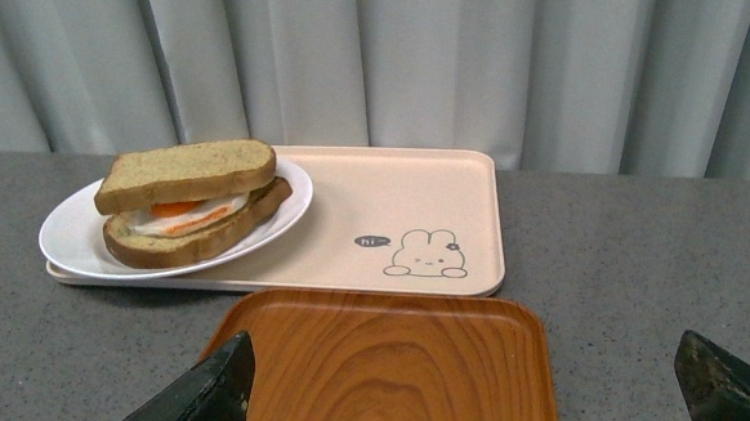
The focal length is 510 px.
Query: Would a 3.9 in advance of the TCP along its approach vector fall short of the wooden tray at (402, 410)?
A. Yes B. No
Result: A
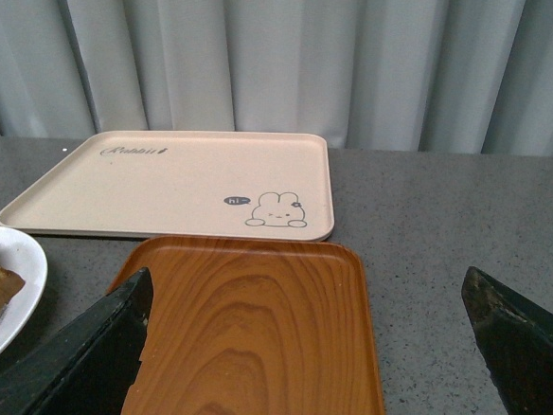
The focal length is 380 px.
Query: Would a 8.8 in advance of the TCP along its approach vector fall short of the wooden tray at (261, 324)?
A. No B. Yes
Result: A
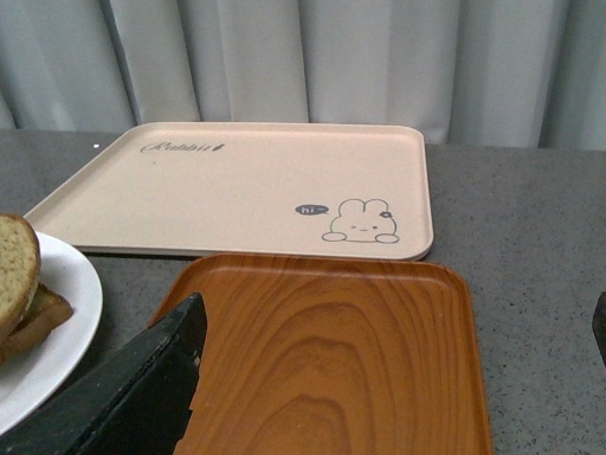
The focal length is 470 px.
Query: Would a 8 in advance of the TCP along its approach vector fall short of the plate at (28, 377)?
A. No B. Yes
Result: A
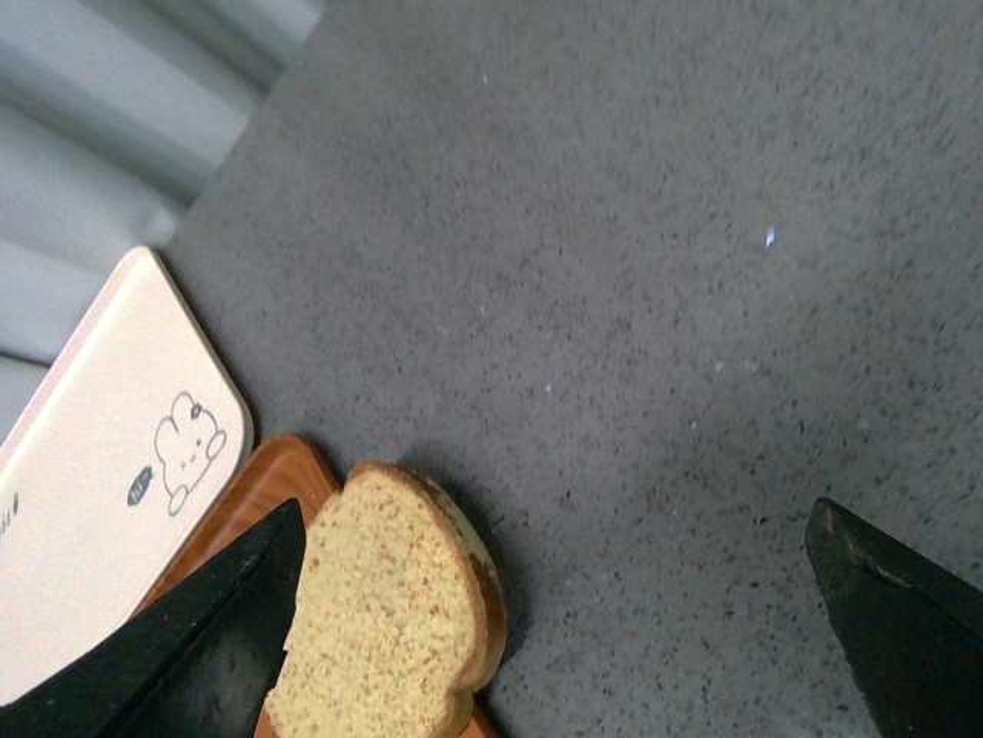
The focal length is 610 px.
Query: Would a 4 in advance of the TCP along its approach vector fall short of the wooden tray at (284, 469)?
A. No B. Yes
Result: B
